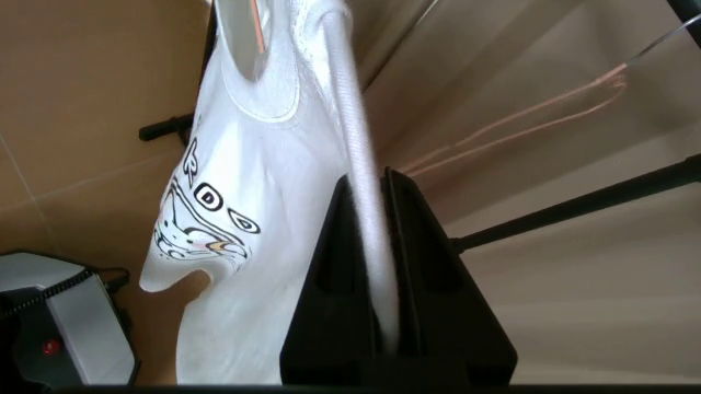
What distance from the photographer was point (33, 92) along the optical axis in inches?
43.17

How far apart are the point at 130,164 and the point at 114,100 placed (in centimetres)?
24.3

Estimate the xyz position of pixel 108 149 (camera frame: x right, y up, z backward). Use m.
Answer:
(-0.778, 0.162, -1.136)

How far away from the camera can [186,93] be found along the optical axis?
4.256 feet

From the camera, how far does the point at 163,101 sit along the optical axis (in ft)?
4.116

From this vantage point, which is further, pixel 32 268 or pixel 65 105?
pixel 65 105

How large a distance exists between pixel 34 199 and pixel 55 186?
6.1cm

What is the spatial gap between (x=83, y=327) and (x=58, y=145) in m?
0.634

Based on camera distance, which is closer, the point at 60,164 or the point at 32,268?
the point at 32,268

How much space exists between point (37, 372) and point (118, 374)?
15.3cm

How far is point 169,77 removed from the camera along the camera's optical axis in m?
1.291

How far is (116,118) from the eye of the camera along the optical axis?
1174 mm

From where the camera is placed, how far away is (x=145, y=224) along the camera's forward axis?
111.2cm

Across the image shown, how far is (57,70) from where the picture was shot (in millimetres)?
1145

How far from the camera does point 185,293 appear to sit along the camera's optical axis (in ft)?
3.626

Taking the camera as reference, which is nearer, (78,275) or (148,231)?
(78,275)

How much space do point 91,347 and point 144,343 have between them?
27.3 cm

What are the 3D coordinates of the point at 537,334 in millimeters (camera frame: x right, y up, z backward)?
(413, -296, -763)

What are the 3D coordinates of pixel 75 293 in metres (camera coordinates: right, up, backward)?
(-0.615, -0.214, -0.784)

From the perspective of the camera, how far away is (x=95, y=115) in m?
1.150

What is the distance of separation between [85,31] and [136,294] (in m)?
0.942
